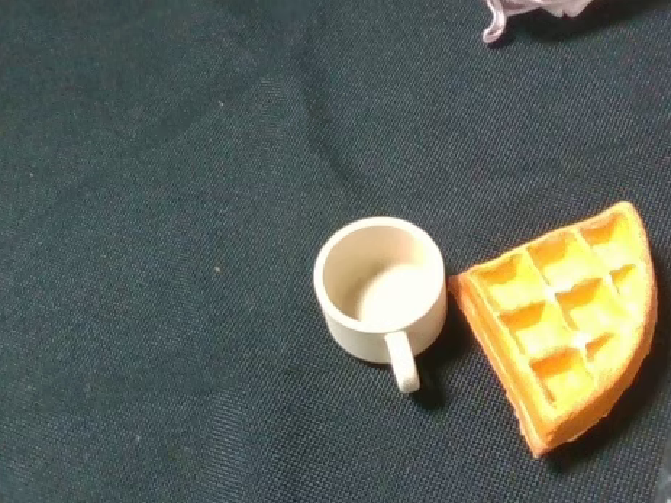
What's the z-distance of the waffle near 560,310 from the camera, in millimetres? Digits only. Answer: 349
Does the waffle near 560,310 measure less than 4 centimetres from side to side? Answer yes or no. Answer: no
